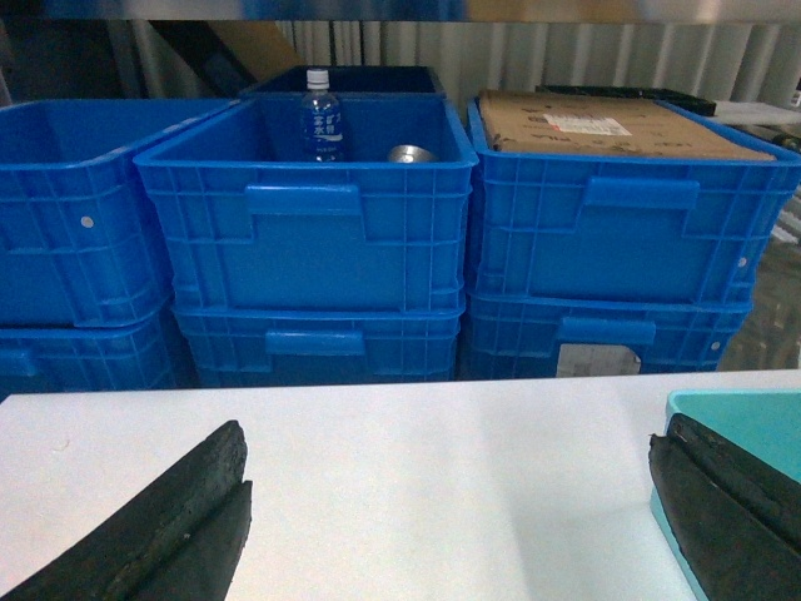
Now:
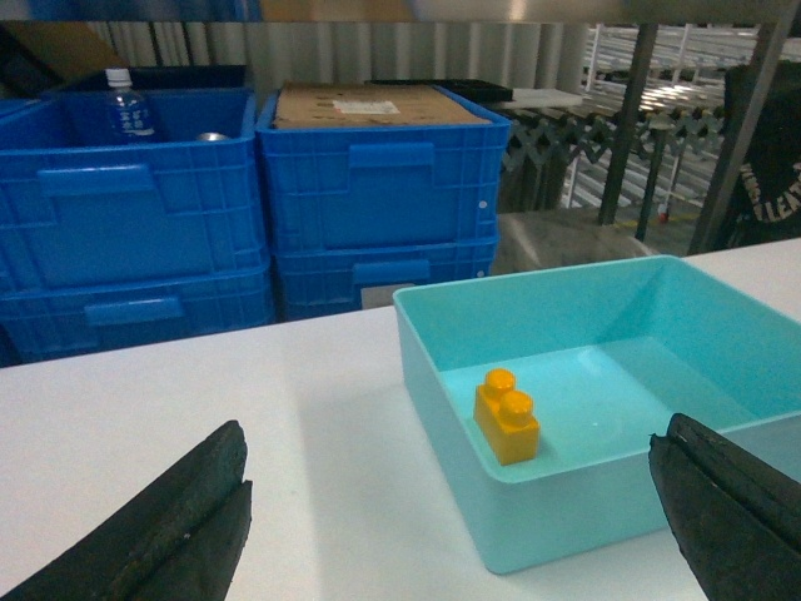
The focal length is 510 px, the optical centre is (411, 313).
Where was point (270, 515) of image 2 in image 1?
out of view
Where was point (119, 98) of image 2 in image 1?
[315, 101]
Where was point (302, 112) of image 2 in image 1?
[517, 128]
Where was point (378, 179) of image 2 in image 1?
[614, 220]
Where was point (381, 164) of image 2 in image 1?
[625, 203]
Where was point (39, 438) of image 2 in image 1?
hidden
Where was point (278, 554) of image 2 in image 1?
out of view
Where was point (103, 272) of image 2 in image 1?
[289, 297]
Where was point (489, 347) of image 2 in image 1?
hidden
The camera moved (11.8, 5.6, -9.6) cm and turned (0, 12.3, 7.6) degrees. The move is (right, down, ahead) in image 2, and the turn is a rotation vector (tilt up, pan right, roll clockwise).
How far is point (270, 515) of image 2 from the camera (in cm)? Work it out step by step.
Match in image 1: out of view, so can't triangulate
Depth by eye ≈ 37.7 cm
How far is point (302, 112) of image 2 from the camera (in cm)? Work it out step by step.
Match in image 1: (517, 128)
Lens distortion: small
Without the rotation = (517, 128) rotated by (0, -12.3, -7.6) degrees = (382, 126)
Shift in x = 382 − 302 = 80 px
Pixels from centre = 382 − 411 = -29 px
Depth = (focal length × move right − pixels from centre × move ahead) / shift = (510 × 11.8 − (-29) × (-9.6)) / 80 = (6018 − 278.4) / 80 = 5739.6 / 80 = 71.7 cm
